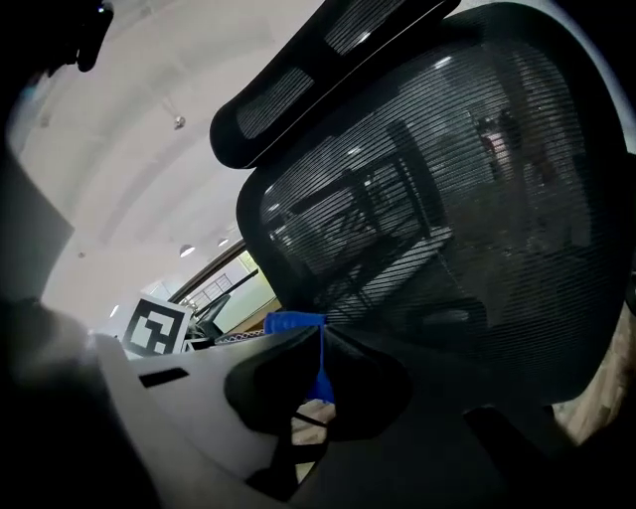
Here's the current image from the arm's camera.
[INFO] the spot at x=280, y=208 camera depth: 20 cm
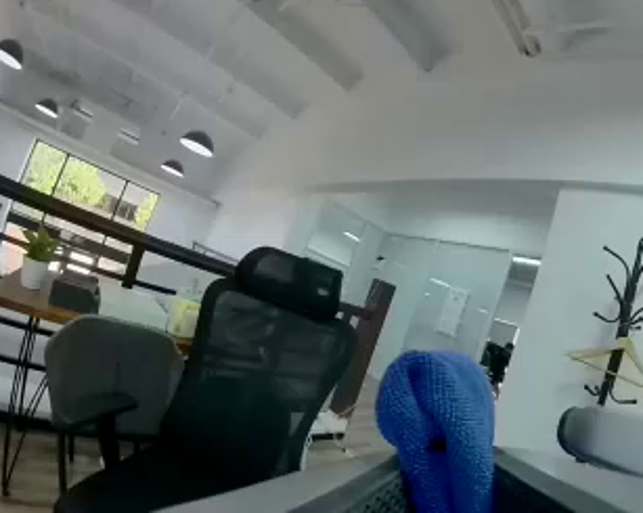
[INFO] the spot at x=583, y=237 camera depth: 130 cm
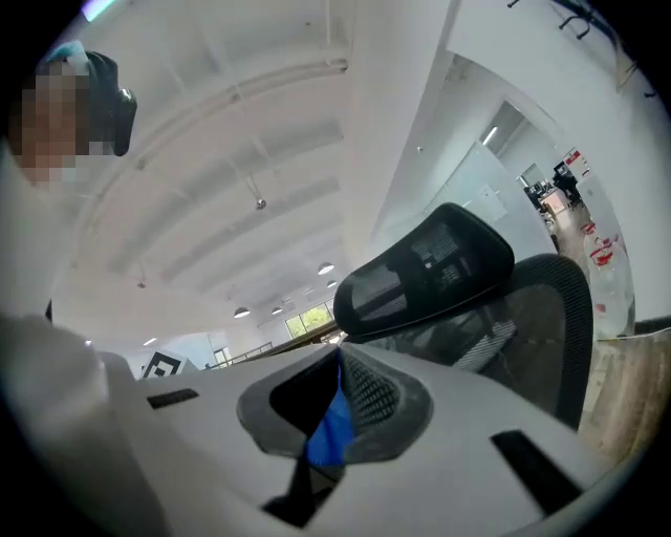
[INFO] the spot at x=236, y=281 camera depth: 483 cm
